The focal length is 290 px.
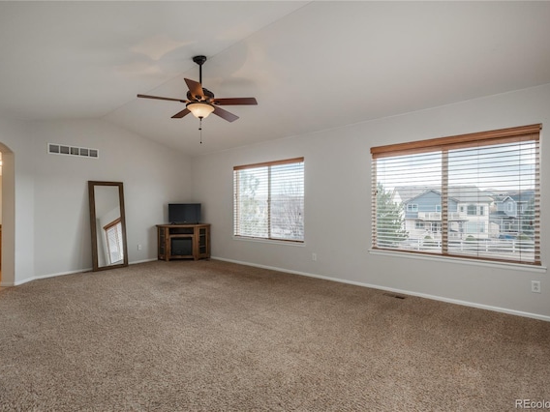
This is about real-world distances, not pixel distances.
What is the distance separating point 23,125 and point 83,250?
2.45m

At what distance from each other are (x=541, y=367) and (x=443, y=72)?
291 centimetres

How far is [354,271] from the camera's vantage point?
189 inches

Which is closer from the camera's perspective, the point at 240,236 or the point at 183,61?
the point at 183,61

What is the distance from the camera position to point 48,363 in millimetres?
2384

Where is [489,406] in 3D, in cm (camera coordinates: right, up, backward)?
(138, -130, -194)

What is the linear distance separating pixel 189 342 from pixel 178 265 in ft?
12.1

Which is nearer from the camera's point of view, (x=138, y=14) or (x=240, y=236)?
(x=138, y=14)

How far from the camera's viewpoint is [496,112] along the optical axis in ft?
11.8

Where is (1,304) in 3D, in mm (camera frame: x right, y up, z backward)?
(-3620, -1300, -3815)

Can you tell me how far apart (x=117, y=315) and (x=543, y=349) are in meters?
4.32

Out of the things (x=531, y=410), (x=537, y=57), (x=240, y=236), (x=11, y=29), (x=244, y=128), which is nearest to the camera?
(x=531, y=410)

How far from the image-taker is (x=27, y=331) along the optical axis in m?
3.00

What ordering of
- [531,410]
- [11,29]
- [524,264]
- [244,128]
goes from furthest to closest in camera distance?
[244,128], [524,264], [11,29], [531,410]

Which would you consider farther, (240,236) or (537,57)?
(240,236)

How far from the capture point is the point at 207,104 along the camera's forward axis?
322 cm

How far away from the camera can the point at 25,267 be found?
4897 mm

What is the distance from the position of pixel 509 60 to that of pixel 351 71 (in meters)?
1.53

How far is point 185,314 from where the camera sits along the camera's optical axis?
3481 mm

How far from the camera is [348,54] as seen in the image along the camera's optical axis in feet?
10.5

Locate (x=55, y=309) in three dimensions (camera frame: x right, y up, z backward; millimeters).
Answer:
(-2768, -1300, -3654)

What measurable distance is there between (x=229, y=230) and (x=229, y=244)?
32 centimetres

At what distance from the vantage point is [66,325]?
3.15 meters
